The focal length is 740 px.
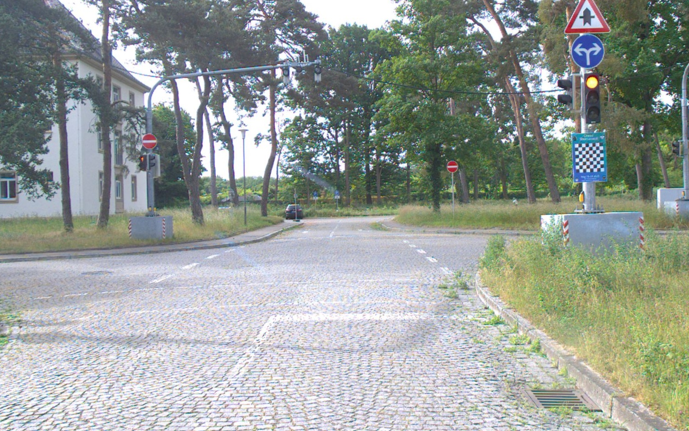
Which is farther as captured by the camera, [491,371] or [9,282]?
[9,282]

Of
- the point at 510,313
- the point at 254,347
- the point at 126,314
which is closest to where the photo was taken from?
the point at 254,347

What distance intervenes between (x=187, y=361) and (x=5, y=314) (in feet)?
22.5

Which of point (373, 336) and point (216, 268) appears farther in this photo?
point (216, 268)

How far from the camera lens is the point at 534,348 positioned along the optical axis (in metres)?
7.89

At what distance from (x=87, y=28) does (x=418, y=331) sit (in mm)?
27934

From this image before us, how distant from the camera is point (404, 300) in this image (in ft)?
38.3

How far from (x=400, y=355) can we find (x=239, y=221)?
3565cm

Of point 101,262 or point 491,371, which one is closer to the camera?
point 491,371

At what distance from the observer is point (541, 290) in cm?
976

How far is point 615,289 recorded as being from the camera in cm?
893

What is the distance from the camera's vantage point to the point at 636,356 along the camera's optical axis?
20.4 ft

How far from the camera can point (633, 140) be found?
138 feet

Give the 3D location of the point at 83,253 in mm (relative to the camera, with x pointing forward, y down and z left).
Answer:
(26789, 1271, 9247)

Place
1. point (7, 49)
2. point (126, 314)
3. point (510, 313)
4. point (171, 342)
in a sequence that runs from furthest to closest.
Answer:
point (7, 49) > point (126, 314) > point (510, 313) > point (171, 342)

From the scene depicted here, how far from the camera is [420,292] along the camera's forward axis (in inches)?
492

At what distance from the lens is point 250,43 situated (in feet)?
114

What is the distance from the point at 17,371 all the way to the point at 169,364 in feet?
5.88

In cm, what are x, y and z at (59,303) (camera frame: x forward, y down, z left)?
(1360, 151, 510)

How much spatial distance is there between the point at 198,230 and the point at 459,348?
2893cm

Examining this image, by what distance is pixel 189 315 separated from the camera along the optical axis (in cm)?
1079

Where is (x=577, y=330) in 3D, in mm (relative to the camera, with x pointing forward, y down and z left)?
(7287, 1077, -2294)

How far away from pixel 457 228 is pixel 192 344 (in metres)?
30.1
